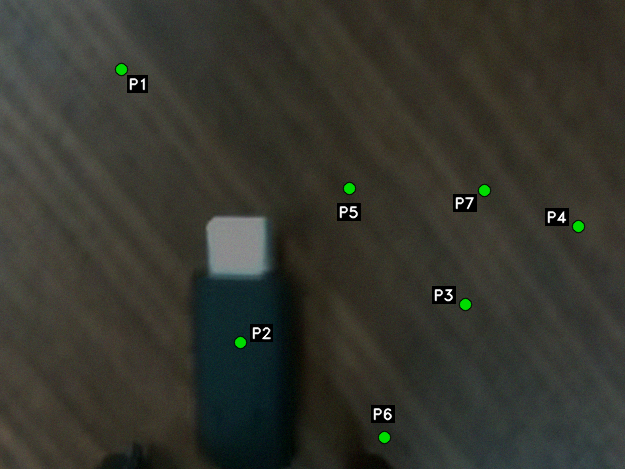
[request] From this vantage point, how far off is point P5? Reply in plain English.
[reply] I'd estimate 9.3 cm.
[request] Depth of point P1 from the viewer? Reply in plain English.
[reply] 8.9 cm from the camera.
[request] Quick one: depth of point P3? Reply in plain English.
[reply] Maybe 9.6 cm.
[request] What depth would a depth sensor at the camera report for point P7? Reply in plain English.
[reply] Its depth is about 9.4 cm.
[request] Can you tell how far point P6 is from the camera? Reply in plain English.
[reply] Depth: 9.8 cm.
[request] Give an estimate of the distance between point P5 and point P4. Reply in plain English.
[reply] Estimated: 2.8 cm.
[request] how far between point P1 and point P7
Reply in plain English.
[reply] 4.6 cm or so.
